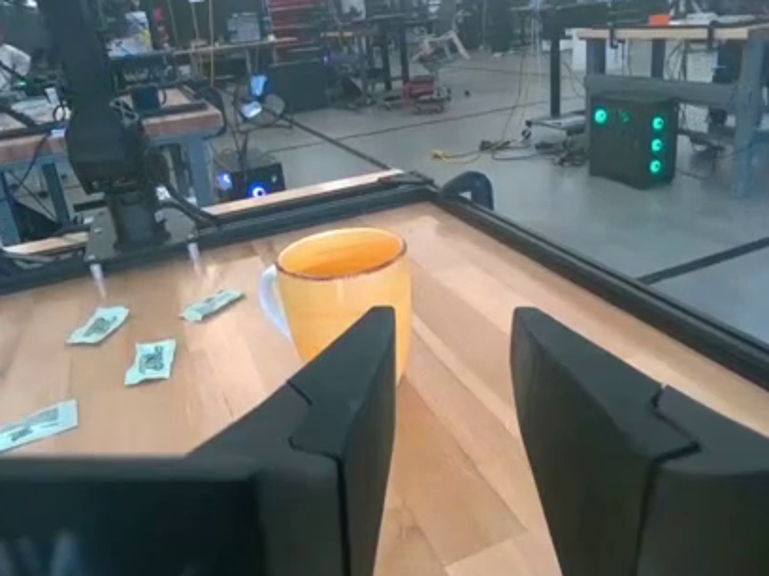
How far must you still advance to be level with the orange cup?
24.3 centimeters

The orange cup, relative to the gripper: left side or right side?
left

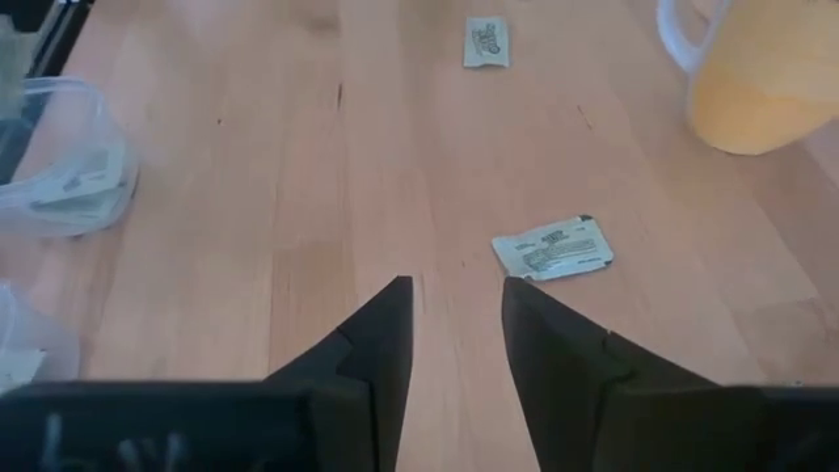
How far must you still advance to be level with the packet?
11.8 centimeters

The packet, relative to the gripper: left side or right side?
right

